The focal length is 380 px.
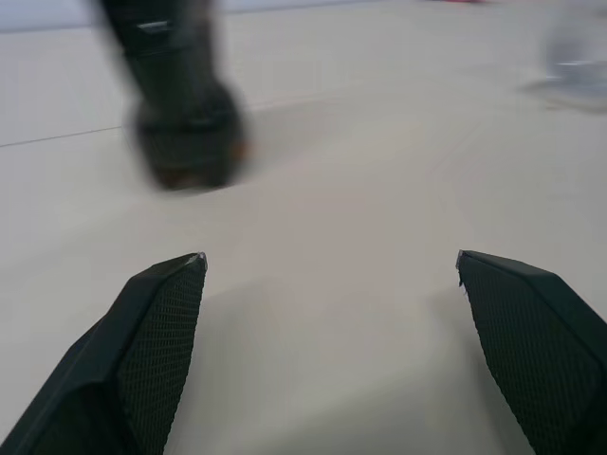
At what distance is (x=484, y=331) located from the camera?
0.288ft

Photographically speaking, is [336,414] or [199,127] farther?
[199,127]

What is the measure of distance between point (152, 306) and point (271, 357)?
50 millimetres

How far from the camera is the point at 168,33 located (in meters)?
0.125

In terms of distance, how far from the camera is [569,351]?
61 mm

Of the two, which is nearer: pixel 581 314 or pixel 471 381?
pixel 581 314

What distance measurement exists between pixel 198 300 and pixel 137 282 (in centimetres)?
2.3

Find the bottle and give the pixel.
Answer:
[181, 105]

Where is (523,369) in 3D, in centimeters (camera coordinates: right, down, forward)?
(4.3, 2.8, 7.2)

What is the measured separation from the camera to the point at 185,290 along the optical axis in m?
0.086

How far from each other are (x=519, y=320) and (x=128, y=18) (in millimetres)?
140

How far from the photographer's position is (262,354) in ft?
0.352

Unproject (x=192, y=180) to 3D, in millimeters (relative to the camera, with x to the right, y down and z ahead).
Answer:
(-53, -22, 173)

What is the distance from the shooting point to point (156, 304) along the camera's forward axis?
69 mm

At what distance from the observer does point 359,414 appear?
96 mm

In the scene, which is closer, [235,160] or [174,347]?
[174,347]

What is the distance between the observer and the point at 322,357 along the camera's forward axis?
108 millimetres
